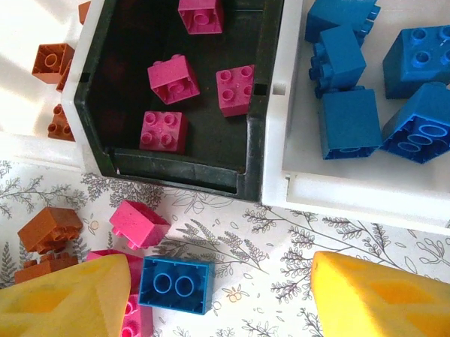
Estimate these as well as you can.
Considering only vertical motion in the image, which direction moves the gripper toward the blue brick located at (419, 133)?

Up

What horizontal direction, left or right, takes the pink lego located at (172, 77) to the blue brick located at (419, 133) in this picture?

Right

In this image, would the blue lego located at (175, 284) be right or left of the blue brick located at (419, 133)?

Left

With the bright pink plastic brick located at (234, 82) as reference, answer right or left: where is the blue brick located at (419, 133) in the image?

Right

Compared to the bright pink plastic brick located at (234, 82), is the blue lego located at (175, 284) down or up on screen?

Down

In screen terms, is the pink lego located at (172, 77) up or down from the blue lego located at (175, 284)?

Up

